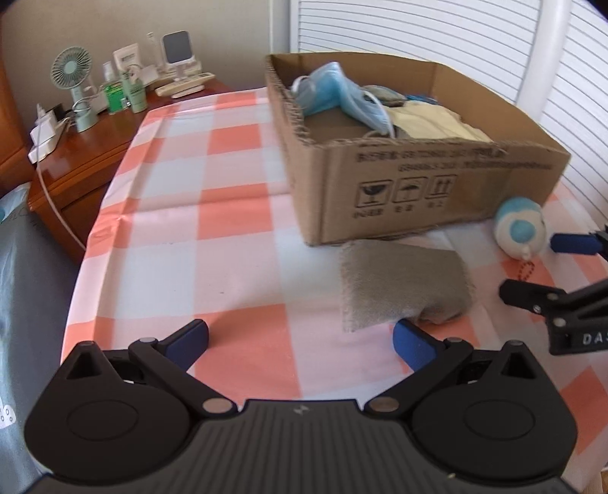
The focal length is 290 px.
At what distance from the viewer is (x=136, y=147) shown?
0.884 feet

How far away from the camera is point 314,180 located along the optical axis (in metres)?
0.135

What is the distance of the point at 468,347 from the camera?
80 millimetres

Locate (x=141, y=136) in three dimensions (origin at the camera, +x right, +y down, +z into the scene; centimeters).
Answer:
(-19.4, -14.3, 28.6)

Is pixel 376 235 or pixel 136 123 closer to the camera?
pixel 376 235

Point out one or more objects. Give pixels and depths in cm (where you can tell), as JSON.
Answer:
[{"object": "table", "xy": [213, 247], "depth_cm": 18.1}, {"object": "wooden nightstand", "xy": [87, 152], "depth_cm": 37.9}, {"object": "small fan", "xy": [74, 82]}, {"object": "yellow cloth", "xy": [429, 122], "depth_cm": 22.8}, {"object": "cardboard box", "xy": [437, 182], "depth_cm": 15.1}, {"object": "grey fabric pouch", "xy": [403, 285], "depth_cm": 14.5}]

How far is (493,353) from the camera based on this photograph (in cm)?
7.7

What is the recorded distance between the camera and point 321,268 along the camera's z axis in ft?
0.568

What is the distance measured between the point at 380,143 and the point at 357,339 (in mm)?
101

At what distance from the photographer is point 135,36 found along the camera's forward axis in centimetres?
50.5

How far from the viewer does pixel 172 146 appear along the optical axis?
0.857ft

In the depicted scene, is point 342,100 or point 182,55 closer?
point 342,100

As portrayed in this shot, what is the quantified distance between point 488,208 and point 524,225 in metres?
0.038

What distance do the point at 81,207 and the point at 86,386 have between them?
500mm

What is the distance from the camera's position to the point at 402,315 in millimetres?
136

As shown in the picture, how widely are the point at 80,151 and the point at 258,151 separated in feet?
1.346

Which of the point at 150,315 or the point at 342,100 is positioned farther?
the point at 342,100

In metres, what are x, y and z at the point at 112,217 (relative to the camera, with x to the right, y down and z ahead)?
(-0.157, -0.030, 0.198)
